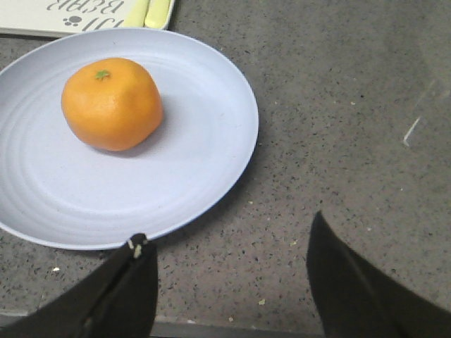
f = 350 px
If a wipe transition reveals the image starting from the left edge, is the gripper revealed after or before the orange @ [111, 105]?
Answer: after
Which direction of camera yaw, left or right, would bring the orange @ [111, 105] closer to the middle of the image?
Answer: left
